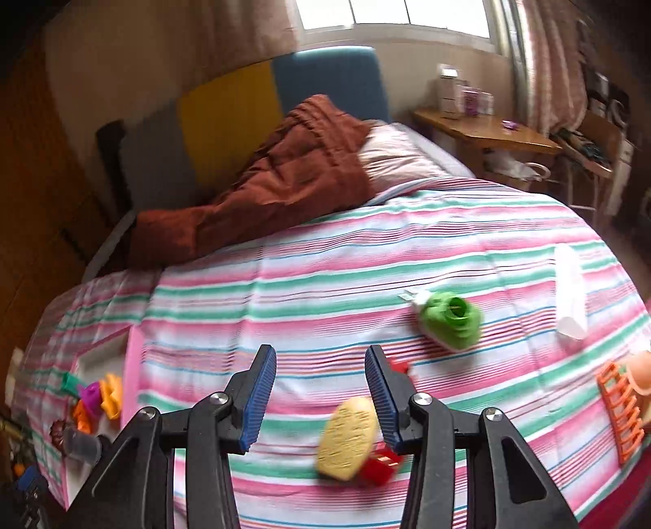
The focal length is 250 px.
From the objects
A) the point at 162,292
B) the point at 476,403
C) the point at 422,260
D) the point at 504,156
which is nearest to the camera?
the point at 476,403

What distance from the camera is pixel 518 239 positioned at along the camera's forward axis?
0.296 meters

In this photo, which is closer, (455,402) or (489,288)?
(455,402)

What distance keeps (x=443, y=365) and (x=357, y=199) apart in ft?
1.035

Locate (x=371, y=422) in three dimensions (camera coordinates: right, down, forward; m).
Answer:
(0.041, 0.111, 0.174)

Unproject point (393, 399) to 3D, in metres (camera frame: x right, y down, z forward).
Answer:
(0.025, 0.040, 0.076)

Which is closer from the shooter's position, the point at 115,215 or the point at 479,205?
the point at 479,205

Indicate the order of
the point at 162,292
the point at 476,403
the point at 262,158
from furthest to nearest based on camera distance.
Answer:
the point at 262,158 > the point at 162,292 > the point at 476,403

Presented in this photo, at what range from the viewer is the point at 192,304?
13.15 inches

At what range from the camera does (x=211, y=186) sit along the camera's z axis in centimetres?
84.6

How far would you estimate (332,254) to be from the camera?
1.128ft

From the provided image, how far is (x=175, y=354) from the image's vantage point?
0.905 feet

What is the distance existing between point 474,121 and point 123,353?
1269 millimetres

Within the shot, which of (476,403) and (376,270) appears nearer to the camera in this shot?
(476,403)

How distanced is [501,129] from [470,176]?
518mm

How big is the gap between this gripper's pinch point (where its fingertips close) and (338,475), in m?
0.114

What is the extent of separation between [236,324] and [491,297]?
1.035ft

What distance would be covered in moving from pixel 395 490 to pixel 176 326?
330 millimetres

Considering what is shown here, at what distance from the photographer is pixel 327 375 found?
9.19 inches

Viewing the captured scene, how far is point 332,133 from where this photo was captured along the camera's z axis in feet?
1.418

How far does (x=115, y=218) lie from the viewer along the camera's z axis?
113.8 cm

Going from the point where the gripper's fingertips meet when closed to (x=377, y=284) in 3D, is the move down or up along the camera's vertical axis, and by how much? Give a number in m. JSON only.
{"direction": "up", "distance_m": 0.035}

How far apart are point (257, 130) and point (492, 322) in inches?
34.10

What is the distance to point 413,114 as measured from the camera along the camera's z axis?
2.767 feet

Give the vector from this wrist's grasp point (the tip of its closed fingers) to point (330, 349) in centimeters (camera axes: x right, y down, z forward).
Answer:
(1.0, 3.2, 12.4)

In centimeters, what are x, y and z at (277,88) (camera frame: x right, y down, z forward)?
(-14.4, -66.6, 65.0)

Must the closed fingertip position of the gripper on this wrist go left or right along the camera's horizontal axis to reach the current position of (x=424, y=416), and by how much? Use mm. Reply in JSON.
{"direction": "right", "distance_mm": 32}
